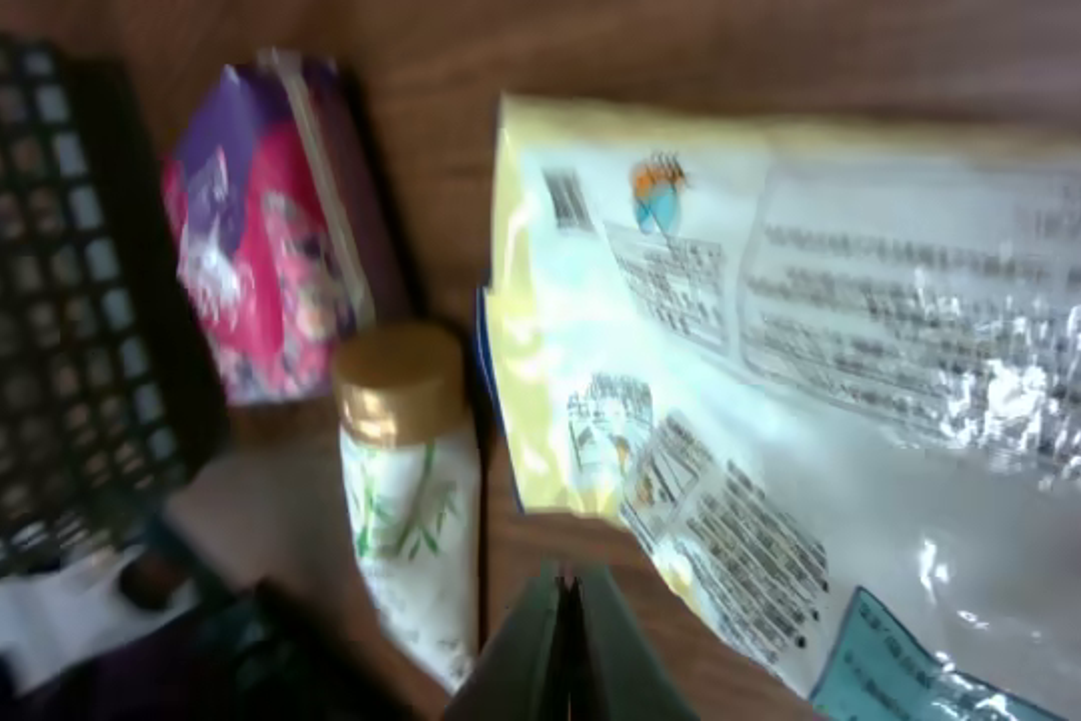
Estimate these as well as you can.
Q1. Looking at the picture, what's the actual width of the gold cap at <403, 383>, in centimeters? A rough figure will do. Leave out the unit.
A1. 5

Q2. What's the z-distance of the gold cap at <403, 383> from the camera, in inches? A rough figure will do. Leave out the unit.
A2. 9

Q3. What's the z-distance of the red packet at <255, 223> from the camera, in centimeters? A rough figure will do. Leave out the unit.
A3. 24

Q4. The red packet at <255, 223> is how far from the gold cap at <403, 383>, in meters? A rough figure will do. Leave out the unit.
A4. 0.08

